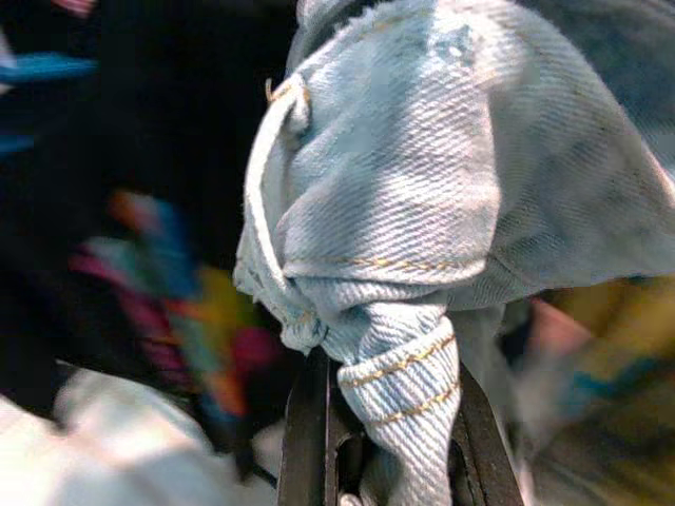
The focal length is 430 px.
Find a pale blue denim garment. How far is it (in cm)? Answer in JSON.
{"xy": [422, 211], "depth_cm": 6.1}
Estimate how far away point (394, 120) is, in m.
0.062
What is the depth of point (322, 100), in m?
0.073
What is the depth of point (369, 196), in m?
0.063
